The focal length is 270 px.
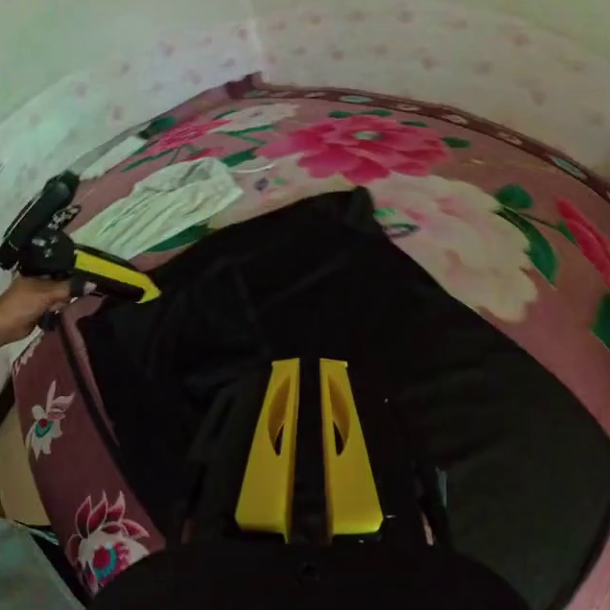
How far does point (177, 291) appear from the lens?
432 millimetres

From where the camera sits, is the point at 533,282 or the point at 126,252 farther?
the point at 126,252

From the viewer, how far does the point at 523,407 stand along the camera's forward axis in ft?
0.839

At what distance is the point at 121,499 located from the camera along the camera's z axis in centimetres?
23.1

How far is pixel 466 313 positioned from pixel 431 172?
50.0 centimetres

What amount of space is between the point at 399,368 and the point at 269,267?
10.16 inches

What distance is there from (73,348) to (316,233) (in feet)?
1.650

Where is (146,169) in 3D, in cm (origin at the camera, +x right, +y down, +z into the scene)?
(-65.3, -60.3, 97.3)

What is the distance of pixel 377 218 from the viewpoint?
1.709 ft

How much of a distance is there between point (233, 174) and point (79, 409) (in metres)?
0.694

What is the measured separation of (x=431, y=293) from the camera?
374mm

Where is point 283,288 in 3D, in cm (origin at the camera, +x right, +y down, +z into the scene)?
(-3.3, -2.6, 40.9)

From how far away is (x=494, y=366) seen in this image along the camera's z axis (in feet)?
0.968

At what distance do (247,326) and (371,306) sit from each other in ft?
0.574

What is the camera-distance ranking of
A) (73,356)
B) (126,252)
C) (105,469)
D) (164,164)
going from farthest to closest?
(164,164) > (126,252) > (73,356) > (105,469)

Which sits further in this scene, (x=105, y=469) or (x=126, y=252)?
(x=126, y=252)

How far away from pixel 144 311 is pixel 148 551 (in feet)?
1.184

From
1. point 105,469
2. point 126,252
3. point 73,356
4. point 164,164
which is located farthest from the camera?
point 164,164

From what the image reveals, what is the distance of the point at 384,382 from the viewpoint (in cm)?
30.0

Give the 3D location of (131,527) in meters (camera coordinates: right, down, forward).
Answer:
(-0.219, 0.255, 0.208)

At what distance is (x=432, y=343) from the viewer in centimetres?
32.5

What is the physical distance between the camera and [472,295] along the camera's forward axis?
1.246 feet

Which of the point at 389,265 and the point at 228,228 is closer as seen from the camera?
the point at 389,265
